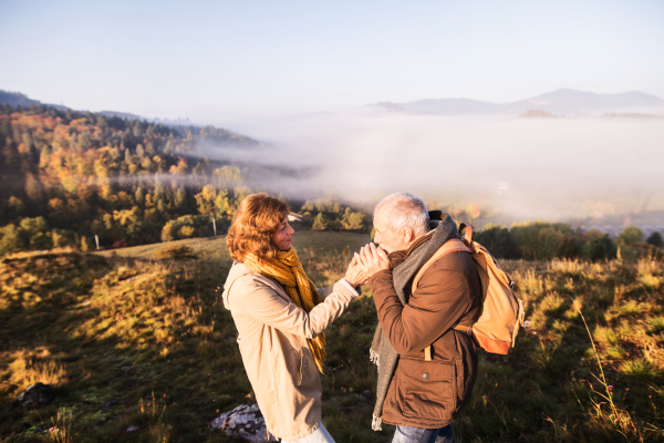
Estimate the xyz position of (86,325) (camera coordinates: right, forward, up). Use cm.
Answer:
(-662, 850, -279)

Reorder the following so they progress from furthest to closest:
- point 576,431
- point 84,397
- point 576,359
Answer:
point 84,397
point 576,359
point 576,431

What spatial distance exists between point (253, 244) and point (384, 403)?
151cm

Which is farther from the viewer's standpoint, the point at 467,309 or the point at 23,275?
the point at 23,275

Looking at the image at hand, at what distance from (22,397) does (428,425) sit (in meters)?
6.65

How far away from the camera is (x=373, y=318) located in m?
7.00

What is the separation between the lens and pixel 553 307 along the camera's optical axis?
5.92 meters

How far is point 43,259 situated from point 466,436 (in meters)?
15.5

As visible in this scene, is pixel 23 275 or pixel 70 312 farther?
pixel 23 275

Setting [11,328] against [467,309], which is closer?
[467,309]

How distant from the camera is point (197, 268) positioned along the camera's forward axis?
1251cm

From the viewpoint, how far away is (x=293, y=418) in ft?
7.49

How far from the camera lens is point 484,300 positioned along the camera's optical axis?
7.02 feet

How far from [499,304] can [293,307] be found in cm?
137

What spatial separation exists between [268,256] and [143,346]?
671 centimetres

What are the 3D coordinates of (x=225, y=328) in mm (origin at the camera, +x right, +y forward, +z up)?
(-2626, 7742, -2626)

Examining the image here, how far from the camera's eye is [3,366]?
6547 mm

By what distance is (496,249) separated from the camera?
61219 mm

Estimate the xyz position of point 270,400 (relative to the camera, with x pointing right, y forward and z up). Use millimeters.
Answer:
(-454, 2326, -1320)

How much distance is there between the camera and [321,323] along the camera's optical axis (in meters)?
2.20

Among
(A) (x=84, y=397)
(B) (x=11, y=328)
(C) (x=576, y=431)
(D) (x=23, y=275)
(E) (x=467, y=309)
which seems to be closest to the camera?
(E) (x=467, y=309)

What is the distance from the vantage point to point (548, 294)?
6562 millimetres

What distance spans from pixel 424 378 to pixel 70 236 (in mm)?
102147
